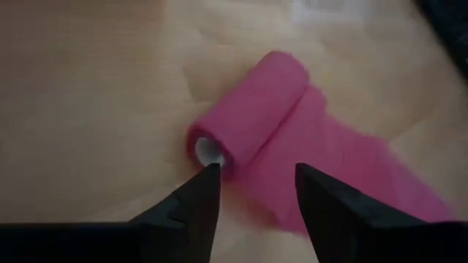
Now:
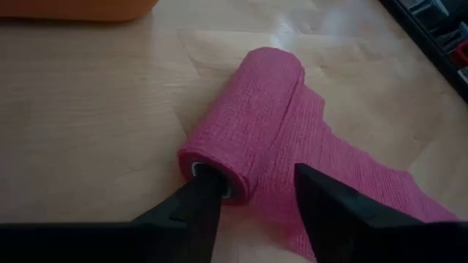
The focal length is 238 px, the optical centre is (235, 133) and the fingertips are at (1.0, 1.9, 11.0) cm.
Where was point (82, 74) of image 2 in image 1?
[108, 32]
